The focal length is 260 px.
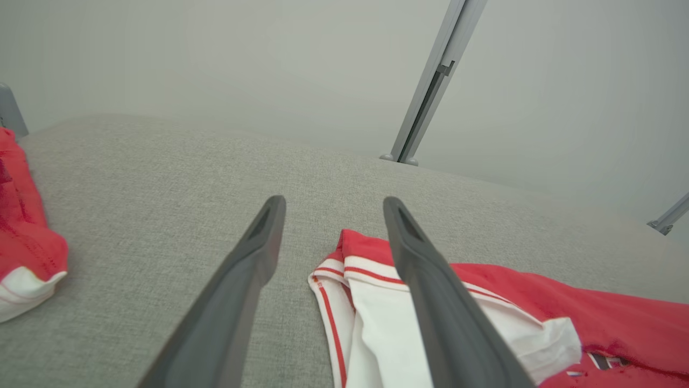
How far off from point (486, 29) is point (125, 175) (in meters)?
0.710

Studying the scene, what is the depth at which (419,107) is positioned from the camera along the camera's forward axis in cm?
67.3

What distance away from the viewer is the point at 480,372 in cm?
5.0

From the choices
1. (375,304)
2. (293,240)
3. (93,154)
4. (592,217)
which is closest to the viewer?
(375,304)

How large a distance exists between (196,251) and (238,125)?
544mm

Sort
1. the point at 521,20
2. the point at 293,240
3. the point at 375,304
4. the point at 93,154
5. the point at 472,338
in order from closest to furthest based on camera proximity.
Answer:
the point at 472,338 → the point at 375,304 → the point at 293,240 → the point at 93,154 → the point at 521,20

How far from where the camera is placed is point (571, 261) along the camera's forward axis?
302 millimetres

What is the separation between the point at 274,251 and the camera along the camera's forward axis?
0.087 meters

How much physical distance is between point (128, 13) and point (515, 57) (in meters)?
0.868

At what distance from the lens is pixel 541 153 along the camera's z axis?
75.7 cm

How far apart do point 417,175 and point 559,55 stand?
0.538 metres

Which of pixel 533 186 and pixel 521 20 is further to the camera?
pixel 533 186

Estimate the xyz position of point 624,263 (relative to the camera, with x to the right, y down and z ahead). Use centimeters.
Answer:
(37.1, 10.4, 32.9)

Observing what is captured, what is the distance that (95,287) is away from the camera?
162 mm

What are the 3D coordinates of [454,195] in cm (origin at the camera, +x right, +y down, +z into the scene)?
(15.5, 1.4, 37.1)

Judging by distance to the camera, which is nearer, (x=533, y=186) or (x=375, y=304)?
(x=375, y=304)

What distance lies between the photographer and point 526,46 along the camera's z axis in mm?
594

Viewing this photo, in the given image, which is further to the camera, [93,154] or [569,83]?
[569,83]

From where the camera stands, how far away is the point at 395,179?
370mm

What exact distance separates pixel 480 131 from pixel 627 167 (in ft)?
1.753

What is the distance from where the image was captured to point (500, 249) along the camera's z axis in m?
0.286

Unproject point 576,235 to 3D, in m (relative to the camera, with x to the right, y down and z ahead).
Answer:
(0.328, 0.070, 0.361)

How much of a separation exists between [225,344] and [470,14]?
71.3 cm
